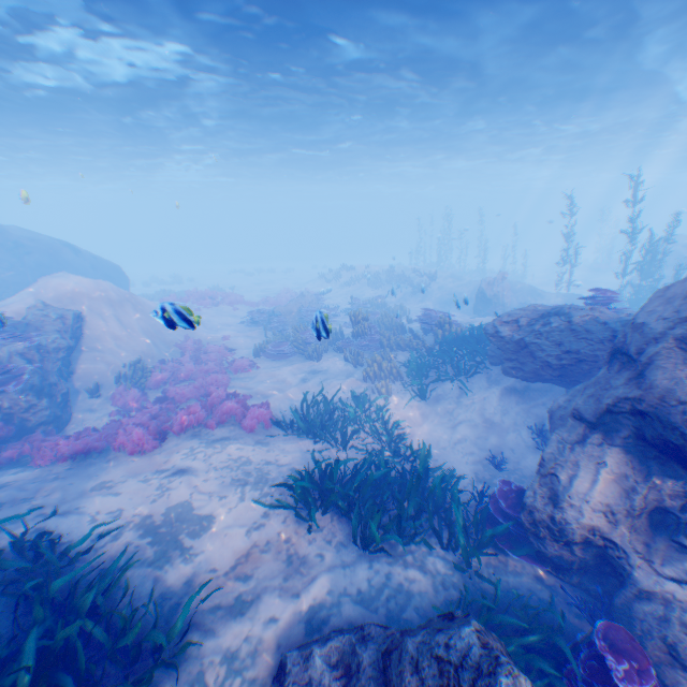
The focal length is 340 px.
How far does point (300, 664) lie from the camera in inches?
167

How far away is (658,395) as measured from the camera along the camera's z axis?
17.1 feet

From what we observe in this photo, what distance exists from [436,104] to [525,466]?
69.5 feet

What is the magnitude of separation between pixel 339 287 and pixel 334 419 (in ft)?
77.5

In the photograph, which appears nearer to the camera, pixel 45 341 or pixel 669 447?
pixel 669 447

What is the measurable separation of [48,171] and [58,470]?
46.2 metres

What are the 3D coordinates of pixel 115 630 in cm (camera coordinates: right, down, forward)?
(-310, 391, 467)

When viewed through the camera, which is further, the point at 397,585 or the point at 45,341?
the point at 45,341

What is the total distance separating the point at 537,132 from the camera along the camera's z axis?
27656mm

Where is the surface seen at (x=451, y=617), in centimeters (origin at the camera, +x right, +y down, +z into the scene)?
(118, 300, 376)

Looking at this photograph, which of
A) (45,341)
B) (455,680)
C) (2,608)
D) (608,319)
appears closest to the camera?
(455,680)

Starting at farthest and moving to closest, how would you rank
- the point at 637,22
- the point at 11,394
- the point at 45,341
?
the point at 637,22 → the point at 45,341 → the point at 11,394

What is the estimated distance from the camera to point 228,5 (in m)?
11.2

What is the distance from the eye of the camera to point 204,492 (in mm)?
7332

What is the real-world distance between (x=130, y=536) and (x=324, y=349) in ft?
38.9

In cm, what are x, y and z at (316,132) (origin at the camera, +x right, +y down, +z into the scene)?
(-207, -1597, 2600)

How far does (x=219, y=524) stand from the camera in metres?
6.60

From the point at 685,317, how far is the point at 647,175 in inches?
2818

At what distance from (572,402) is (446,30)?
14188 millimetres

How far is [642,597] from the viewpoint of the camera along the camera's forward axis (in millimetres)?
5023

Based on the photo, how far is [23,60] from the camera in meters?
14.3

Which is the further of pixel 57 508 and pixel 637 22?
pixel 637 22

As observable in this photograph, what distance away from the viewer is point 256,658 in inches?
180
